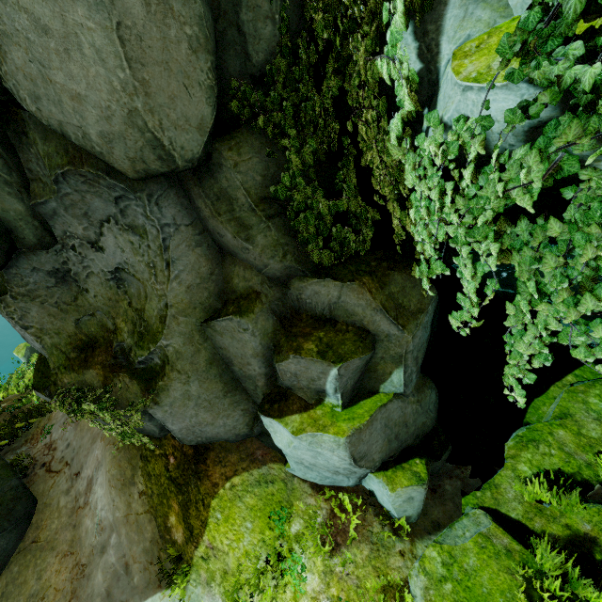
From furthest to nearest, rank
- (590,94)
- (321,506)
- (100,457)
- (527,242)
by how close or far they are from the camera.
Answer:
(100,457) → (321,506) → (527,242) → (590,94)

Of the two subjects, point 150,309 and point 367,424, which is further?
point 150,309

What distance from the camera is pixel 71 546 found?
7.90 metres

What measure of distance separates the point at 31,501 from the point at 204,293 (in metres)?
9.06

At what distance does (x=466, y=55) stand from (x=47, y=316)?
26.2 feet

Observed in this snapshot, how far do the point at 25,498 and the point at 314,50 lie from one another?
525 inches

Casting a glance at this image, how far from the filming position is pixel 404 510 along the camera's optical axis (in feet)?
19.4

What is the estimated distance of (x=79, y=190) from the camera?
16.2ft

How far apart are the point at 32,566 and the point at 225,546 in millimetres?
5753

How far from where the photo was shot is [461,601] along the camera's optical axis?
489 cm

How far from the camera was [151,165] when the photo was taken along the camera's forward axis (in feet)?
14.5

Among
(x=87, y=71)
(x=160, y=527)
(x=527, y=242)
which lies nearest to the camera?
(x=527, y=242)

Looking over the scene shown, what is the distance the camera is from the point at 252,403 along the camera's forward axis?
6336 millimetres

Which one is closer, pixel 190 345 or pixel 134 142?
pixel 134 142

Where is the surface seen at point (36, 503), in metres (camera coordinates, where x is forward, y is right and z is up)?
(8.88, -7.81, -5.98)

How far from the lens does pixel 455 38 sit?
124 inches

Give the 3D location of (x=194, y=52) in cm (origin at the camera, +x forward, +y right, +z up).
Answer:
(376, -133, 311)

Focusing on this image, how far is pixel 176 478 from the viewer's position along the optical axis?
6742 mm

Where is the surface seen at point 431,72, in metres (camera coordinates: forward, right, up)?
(3.52, 1.52, 2.67)

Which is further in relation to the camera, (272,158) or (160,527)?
(160,527)

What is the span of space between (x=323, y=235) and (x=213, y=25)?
10.5 ft

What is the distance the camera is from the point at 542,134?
7.97 ft

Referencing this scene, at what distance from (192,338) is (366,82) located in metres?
5.12
